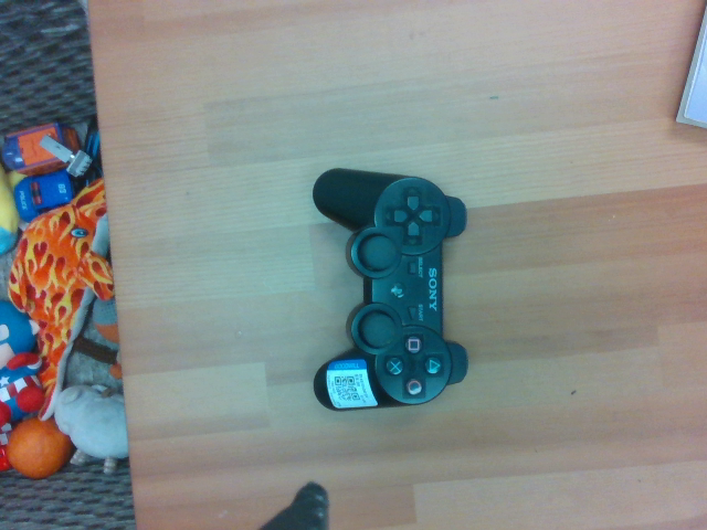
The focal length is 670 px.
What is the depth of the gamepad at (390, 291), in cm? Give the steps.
True size ≈ 12.2 cm
Opposite edges: (389, 174), (391, 405)
Size in pixels = √((391 - 389)² + (405 - 174)²) = 231 px
Depth = focal length × true size / size in pixels = 670 × 12.2 / 231 = 35.4 cm
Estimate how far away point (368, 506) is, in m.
0.41
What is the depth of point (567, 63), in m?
0.41
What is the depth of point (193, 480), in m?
0.41
